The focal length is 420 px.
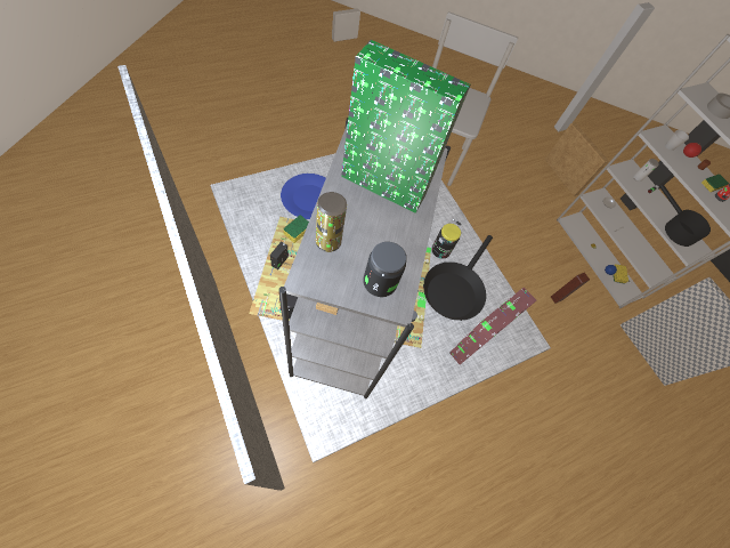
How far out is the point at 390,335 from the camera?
1.015 metres

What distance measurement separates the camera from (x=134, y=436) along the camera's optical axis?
76.26 inches

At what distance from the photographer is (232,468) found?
1928mm

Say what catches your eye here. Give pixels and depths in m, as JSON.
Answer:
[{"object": "box", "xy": [492, 325], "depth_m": 1.215}, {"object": "sponge", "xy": [295, 228], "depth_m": 1.591}, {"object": "pan", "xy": [456, 288], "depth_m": 1.603}]

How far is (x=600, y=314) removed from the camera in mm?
2568

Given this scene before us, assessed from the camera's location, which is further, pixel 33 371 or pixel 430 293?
pixel 33 371

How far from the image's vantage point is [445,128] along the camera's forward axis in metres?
0.715

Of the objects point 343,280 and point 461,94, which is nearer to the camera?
point 461,94

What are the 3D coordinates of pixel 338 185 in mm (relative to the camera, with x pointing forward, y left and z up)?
(935, 60, 197)

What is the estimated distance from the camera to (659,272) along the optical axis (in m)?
2.427

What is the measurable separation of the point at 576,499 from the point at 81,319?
2.645m

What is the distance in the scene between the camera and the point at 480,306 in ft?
5.065

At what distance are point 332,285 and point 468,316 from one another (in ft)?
2.768

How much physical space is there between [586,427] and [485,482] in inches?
25.78

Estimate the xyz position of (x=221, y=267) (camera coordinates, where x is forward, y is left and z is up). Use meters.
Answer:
(2.388, 0.815, 0.036)

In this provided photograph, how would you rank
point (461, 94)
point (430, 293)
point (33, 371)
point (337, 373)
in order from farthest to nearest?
point (33, 371) → point (430, 293) → point (337, 373) → point (461, 94)

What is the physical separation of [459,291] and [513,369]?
986 millimetres

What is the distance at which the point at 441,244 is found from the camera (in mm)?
1579
